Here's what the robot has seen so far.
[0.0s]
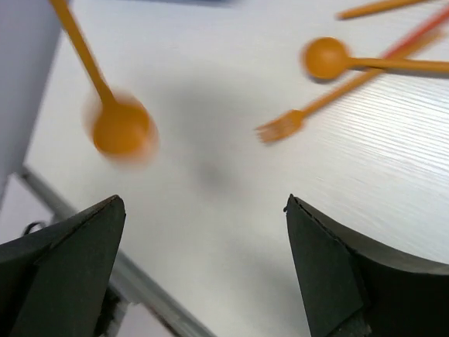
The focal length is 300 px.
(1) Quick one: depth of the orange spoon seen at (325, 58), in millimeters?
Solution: 290
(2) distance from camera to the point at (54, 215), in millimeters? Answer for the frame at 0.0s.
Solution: 530
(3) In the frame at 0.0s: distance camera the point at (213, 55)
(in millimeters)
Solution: 374
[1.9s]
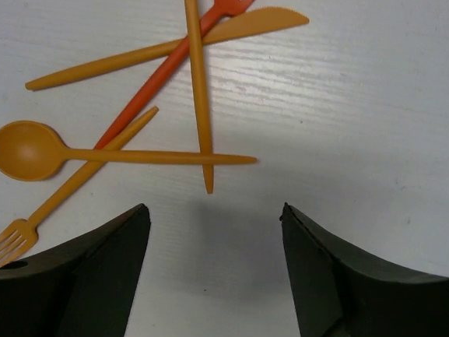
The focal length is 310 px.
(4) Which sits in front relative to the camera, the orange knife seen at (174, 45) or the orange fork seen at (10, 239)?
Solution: orange knife
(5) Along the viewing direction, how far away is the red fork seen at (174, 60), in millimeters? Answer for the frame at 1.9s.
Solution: 191
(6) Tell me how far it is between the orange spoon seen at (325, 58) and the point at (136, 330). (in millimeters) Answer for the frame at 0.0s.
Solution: 400
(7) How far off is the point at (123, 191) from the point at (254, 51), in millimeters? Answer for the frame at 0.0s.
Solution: 265
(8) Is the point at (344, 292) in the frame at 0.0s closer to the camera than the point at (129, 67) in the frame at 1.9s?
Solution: yes
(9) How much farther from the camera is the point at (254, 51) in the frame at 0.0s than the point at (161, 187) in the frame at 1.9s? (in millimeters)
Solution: 132
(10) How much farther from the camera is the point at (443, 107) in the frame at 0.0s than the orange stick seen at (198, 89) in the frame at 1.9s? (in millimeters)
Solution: 56
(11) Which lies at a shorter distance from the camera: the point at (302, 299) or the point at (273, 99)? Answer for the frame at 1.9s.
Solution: point at (302, 299)
